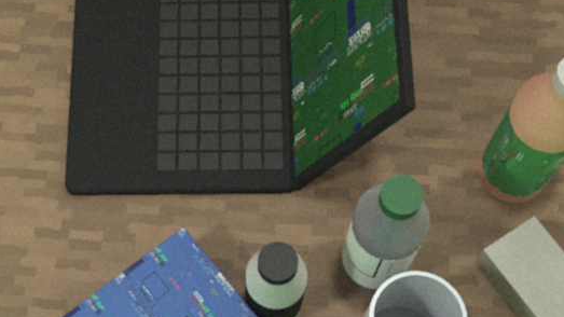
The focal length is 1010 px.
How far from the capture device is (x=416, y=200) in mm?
722

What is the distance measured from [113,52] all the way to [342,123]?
0.244 metres

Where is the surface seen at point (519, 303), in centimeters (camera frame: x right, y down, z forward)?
(19.5, 12.0, 84.7)

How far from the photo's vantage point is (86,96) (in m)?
0.914

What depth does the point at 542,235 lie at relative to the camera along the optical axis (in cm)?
85.8

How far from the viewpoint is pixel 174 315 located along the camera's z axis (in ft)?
2.597

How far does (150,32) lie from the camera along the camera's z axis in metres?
0.941

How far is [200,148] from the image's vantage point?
89.8 cm

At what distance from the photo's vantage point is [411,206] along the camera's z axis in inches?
28.33

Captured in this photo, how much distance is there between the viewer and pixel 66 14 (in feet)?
3.146

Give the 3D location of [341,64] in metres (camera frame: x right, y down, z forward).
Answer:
(0.048, -0.077, 0.835)

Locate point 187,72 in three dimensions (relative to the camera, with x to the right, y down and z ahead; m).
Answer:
(-0.087, -0.079, 0.925)

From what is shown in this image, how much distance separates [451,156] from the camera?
91.7cm
